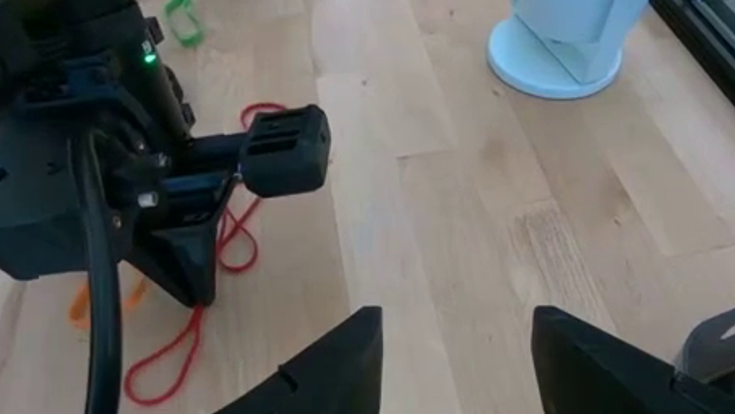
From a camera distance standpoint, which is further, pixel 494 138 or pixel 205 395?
pixel 494 138

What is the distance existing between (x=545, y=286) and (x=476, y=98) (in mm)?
164

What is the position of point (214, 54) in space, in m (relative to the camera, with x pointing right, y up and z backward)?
(-0.124, 0.125, -0.447)

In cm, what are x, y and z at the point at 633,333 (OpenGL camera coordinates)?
(14.3, -6.8, -26.8)

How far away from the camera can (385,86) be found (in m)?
0.407

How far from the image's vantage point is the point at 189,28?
471mm

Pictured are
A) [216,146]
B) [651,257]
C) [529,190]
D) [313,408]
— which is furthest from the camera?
[529,190]

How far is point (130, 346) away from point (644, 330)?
27.8 cm

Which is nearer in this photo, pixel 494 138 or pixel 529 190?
pixel 529 190

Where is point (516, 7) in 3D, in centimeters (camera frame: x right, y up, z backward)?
(11.2, 14.9, -39.2)

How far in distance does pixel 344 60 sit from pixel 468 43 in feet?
0.337

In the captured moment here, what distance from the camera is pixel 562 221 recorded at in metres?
0.317

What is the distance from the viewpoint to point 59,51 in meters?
0.201

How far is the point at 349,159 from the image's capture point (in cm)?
36.2

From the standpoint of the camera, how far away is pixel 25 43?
0.170 meters

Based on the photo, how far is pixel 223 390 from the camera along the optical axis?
26.9 cm

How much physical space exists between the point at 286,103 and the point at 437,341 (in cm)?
22.0

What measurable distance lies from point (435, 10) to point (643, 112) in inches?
7.81

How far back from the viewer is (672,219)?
31.1cm

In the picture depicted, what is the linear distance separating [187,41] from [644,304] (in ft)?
1.323

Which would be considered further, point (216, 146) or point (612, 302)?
point (612, 302)

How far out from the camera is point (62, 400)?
27.3cm

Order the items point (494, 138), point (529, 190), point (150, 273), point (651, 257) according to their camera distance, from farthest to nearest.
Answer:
point (494, 138), point (529, 190), point (651, 257), point (150, 273)
